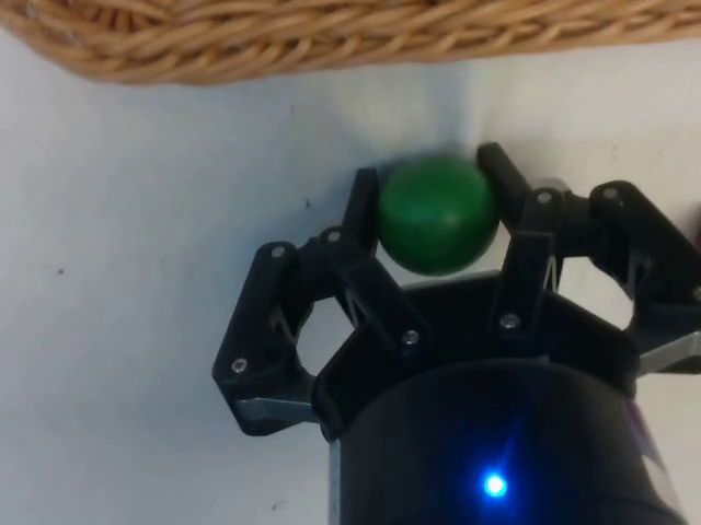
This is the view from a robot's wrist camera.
(1) Could you check which is nearer to the camera, the point at (291, 494) or the point at (213, 166)? Tell me briefly.
Solution: the point at (213, 166)
(2) Point to the basket wall.
Solution: (273, 45)
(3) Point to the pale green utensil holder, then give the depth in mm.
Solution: The camera can't see the pale green utensil holder from here.
